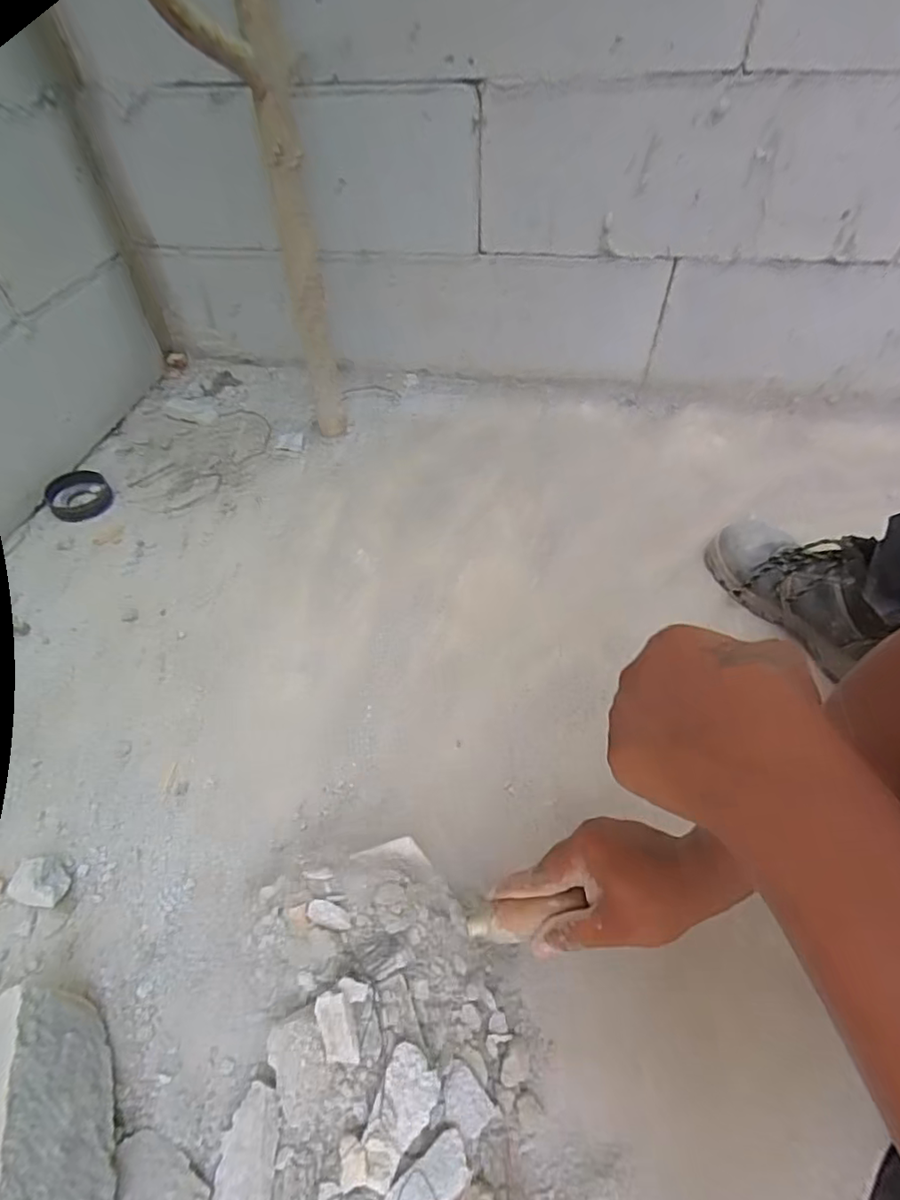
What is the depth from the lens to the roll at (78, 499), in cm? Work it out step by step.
Opposite edges: (43, 496), (114, 496)
Real size across the view ≈ 10.3 cm
Size in pixels = 114 − 43 = 71 px
Focal length ≈ 550 px
Depth = focal length × real size ÷ size in pixels = 550 × 10.3 ÷ 71 = 79.8 cm
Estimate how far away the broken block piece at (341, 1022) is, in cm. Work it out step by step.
Opposite edges: (344, 978), (333, 1064)
Real size across the view ≈ 5.6 cm
Size in pixels = √((344 − 333)² + (1064 − 978)²) = 87 px
Depth = focal length × real size ÷ size in pixels = 550 × 5.6 ÷ 87 = 35.4 cm
